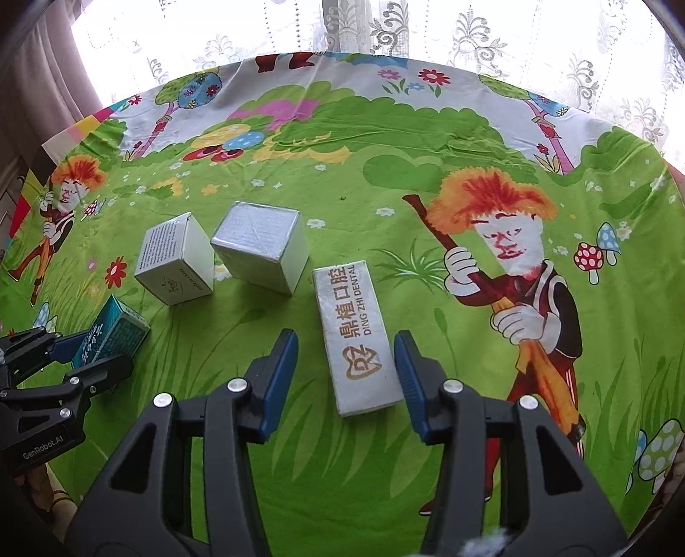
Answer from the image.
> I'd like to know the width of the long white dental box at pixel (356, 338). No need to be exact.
30mm.
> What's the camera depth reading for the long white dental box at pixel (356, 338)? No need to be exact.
123mm.
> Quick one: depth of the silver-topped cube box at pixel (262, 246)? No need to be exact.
126mm.
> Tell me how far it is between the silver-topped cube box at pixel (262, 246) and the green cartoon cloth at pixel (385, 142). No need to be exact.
178mm.
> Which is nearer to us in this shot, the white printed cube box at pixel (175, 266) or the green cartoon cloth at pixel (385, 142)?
The white printed cube box.
